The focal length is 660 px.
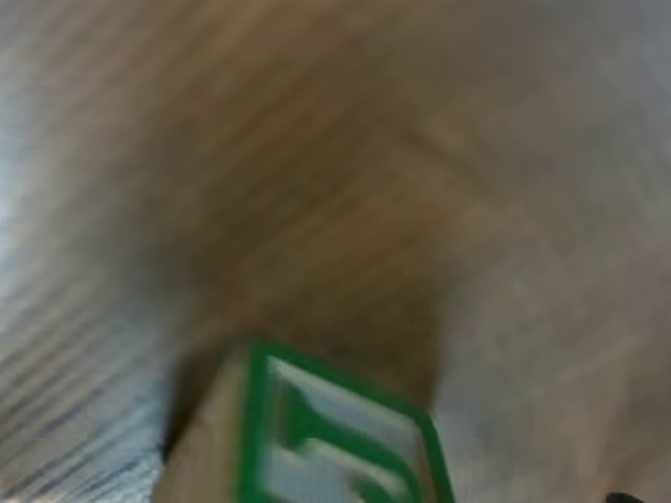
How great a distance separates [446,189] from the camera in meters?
0.079

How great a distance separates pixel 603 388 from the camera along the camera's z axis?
0.094 m

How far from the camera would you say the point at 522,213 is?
0.081 m

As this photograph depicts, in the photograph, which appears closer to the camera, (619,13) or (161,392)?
(619,13)

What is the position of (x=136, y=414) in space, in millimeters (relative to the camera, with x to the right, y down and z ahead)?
(-29, 24, 93)

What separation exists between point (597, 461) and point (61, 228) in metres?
0.083

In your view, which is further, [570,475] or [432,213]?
[570,475]

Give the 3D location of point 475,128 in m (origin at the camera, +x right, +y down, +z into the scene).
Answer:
(0.015, -0.014, 0.076)

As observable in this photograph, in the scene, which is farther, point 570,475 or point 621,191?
point 570,475

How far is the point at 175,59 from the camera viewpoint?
0.071 meters

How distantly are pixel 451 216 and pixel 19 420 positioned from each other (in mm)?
68

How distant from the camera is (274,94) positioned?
7.3 cm

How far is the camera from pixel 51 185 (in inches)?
3.00

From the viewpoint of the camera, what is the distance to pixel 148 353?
8.8 centimetres

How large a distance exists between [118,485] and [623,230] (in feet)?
0.265

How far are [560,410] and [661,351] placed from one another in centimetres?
1.5

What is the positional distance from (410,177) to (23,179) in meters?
0.046

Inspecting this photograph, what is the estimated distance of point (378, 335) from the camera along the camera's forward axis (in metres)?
0.088

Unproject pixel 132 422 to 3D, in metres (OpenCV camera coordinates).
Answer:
(-0.030, 0.025, 0.093)

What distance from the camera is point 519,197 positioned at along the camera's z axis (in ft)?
0.262

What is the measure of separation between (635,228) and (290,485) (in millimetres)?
51
